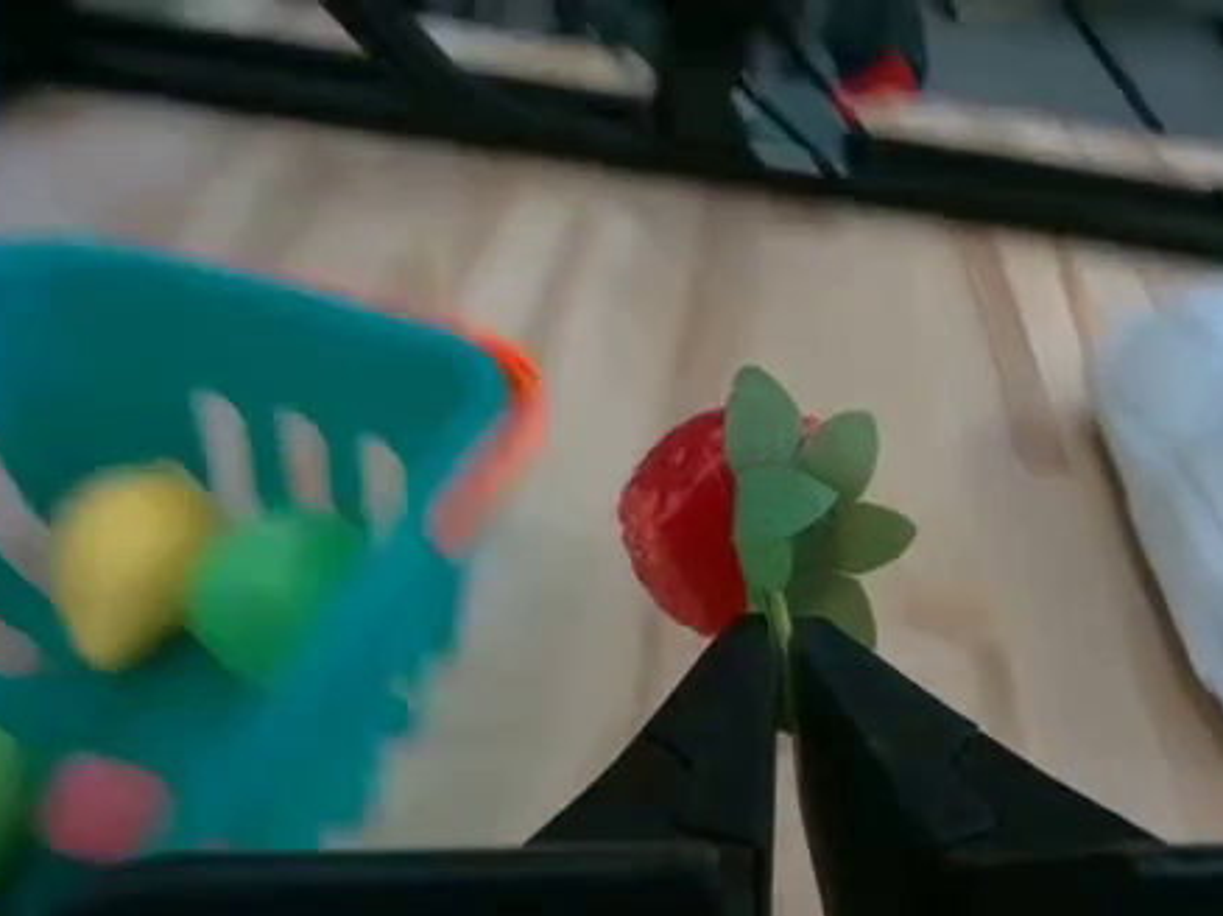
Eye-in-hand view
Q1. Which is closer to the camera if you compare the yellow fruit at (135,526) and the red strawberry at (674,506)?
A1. red strawberry

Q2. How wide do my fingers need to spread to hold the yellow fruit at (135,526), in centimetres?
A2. 3.8

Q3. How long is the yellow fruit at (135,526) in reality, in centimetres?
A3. 5.7

